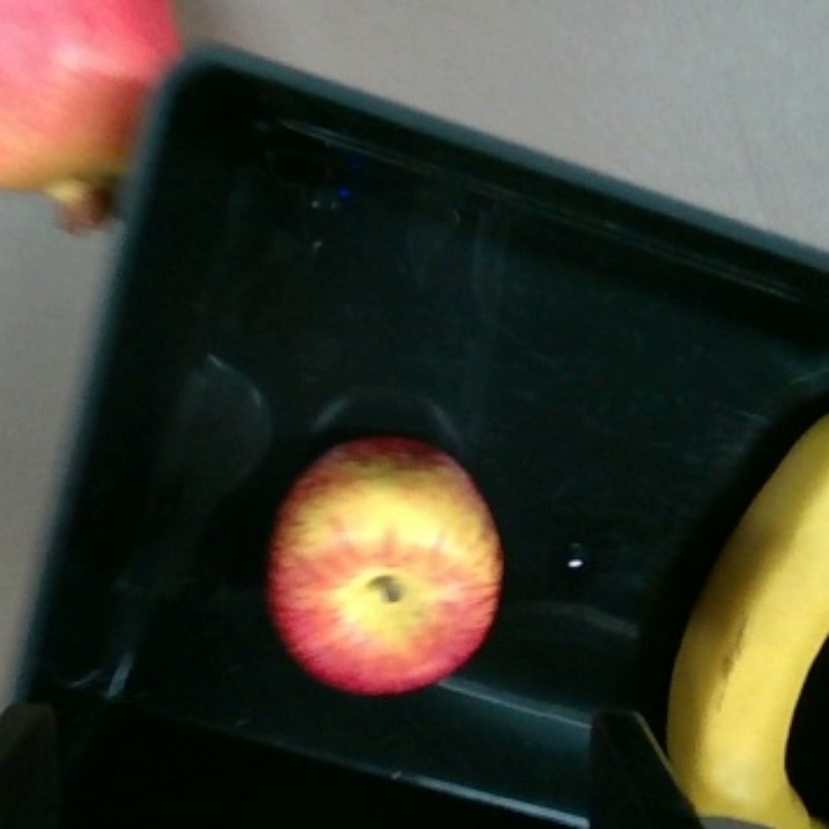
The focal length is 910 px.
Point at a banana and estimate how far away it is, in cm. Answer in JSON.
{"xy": [827, 509], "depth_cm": 28.6}
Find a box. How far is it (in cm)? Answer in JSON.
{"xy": [343, 263], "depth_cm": 29.8}
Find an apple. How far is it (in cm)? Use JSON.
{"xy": [385, 551], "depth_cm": 25.3}
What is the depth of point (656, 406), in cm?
31.3
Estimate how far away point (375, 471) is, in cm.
26.3
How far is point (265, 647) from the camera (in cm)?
33.8
